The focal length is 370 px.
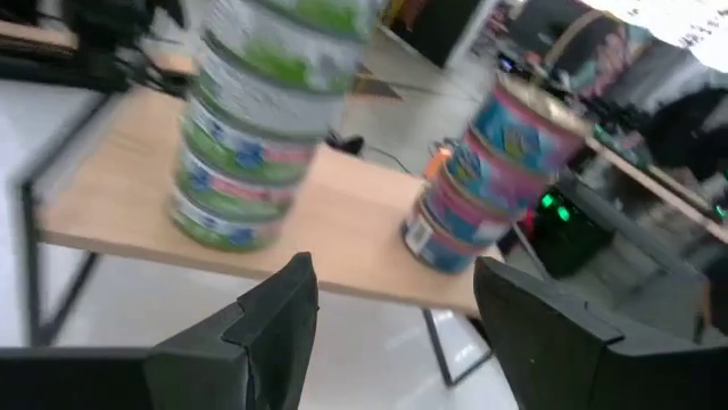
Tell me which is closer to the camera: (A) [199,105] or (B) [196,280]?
(A) [199,105]

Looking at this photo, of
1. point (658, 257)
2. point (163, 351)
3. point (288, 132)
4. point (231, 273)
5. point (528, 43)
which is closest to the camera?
point (163, 351)

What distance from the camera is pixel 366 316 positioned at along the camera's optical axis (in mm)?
468

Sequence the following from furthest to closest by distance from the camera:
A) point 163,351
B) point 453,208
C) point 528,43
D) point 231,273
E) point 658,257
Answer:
1. point 528,43
2. point 658,257
3. point 453,208
4. point 231,273
5. point 163,351

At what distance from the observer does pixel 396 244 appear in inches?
13.76

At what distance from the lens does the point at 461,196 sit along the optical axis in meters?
0.302

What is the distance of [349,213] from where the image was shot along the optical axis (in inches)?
13.93

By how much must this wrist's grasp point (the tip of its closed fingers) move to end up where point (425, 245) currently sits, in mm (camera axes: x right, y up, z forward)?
(40, -16, 224)

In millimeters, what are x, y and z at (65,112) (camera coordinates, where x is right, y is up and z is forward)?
(-411, 128, 490)

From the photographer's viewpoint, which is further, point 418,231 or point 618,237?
point 618,237

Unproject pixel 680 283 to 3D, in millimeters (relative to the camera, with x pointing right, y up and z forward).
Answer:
(2066, -501, 2414)

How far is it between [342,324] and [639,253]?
2.949m

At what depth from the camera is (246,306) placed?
72mm

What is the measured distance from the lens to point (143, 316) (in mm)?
345

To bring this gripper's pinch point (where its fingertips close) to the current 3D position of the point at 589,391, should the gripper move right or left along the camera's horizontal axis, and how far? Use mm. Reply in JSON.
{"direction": "right", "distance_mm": 26}

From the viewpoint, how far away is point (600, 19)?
96.53 inches

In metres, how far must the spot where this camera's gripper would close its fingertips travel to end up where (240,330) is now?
0.057

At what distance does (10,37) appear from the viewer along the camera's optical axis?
20.30 inches

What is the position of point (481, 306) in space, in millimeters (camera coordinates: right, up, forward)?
(32, -28, 105)

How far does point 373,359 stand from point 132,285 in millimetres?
266

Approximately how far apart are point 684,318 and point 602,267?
0.583m

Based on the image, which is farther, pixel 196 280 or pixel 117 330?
pixel 196 280

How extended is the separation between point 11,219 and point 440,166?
0.417m

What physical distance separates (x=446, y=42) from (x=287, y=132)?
19.213 ft

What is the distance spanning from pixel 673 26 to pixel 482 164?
14.318 ft

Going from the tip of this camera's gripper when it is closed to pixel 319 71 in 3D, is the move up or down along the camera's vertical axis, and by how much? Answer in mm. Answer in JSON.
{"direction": "up", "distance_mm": 84}

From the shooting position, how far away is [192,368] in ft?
0.140
